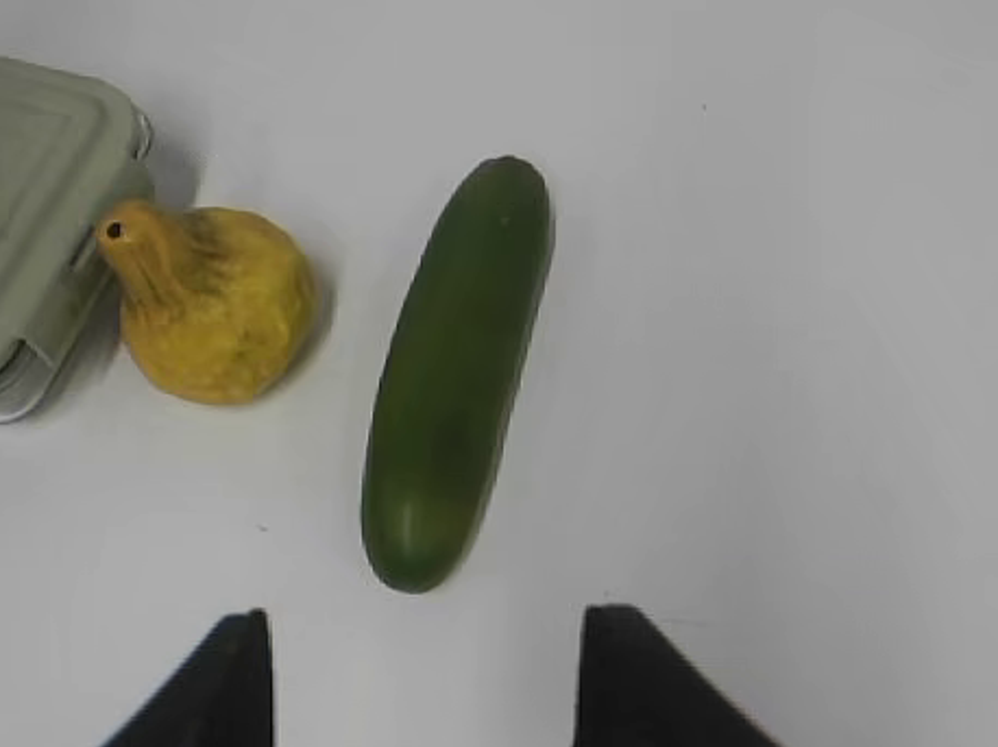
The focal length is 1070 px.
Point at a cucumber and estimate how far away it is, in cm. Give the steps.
Position in the image: (456, 369)
Edges: (385, 355), (516, 389)
Size in the image = √((516 − 385)² + (389 − 355)²) = 135 px
Actual size ≈ 4.9 cm
Distance from the camera = focal length × actual size / size in the image = 1070 × 4.9 / 135 = 38.8 cm
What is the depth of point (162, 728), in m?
0.090
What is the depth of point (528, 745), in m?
0.349
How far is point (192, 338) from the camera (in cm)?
36.5
